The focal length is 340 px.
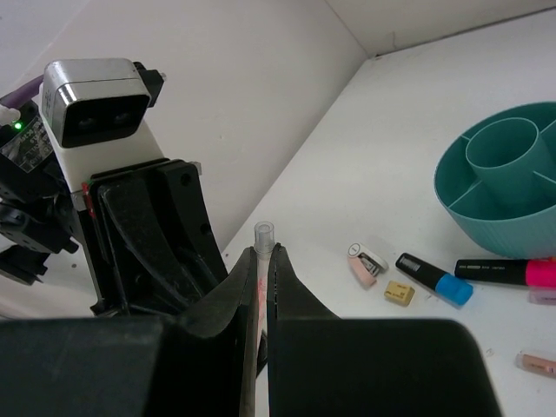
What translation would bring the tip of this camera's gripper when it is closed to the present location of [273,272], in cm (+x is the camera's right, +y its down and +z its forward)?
(0.3, 0.0, -3.9)

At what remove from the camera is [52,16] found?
669 millimetres

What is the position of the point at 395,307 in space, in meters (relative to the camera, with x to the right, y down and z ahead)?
(0.147, 0.122, 0.433)

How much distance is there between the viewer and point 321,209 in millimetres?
674

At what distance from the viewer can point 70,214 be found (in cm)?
23.8

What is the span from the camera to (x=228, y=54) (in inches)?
32.14

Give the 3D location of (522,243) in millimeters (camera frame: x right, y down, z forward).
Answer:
(225, 30, 315)

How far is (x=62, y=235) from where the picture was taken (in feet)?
0.946

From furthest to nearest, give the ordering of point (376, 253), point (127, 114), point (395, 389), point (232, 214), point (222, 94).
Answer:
1. point (232, 214)
2. point (222, 94)
3. point (376, 253)
4. point (127, 114)
5. point (395, 389)

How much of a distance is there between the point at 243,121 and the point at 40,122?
67.1cm

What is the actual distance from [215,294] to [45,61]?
31.54 inches

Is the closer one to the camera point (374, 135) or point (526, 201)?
point (526, 201)

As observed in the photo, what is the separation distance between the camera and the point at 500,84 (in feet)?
1.744

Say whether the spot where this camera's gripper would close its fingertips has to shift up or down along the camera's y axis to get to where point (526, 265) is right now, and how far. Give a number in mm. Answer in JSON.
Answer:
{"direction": "down", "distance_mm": 35}

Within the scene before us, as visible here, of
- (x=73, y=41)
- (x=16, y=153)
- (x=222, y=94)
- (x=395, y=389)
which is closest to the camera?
(x=395, y=389)

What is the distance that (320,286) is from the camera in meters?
0.549

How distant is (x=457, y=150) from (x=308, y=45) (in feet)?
2.093

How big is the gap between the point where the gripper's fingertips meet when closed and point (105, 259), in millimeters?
108

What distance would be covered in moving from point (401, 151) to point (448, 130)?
0.269 feet

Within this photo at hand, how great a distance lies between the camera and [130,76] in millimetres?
169

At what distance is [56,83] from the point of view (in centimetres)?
15.1

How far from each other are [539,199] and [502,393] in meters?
0.182

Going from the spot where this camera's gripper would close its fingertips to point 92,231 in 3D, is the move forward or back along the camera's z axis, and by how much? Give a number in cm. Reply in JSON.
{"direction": "forward", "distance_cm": 4.6}

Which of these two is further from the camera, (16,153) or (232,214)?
(232,214)

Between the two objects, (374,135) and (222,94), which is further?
(222,94)

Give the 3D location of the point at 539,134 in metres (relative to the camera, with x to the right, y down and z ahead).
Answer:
(0.227, -0.067, 0.296)

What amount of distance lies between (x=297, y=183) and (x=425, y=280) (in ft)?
1.432
